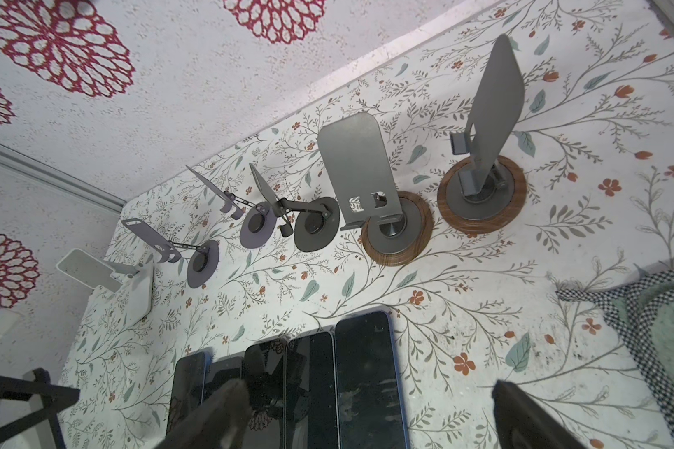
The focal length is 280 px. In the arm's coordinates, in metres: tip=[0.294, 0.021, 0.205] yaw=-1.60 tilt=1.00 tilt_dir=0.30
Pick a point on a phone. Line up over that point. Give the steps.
Phone: pixel (375, 448)
Going straight down, the gripper lands at: (467, 393)
Gap right in the image ≈ -0.091 m
Gap up in the image ≈ -0.046 m
Image right, in the arm's axes = (cos(yaw), sin(yaw)) = (cos(-1.60), sin(-1.60)) = (-0.029, -1.000)
Image up, in the arm's axes = (-sin(yaw), cos(yaw)) = (1.000, -0.029)
Move = gap right × image right + gap up × image up = -0.091 × (-0.029, -1.000) + (-0.046) × (1.000, -0.029) = (-0.043, 0.092) m
Goal = tip + move = (0.294, 0.021) + (-0.043, 0.092) = (0.251, 0.113) m
Length of the move = √((-0.043)² + 0.092²) = 0.102 m
Lined up before the move (within 0.02 m)? 0.102 ≥ 0.02, so no
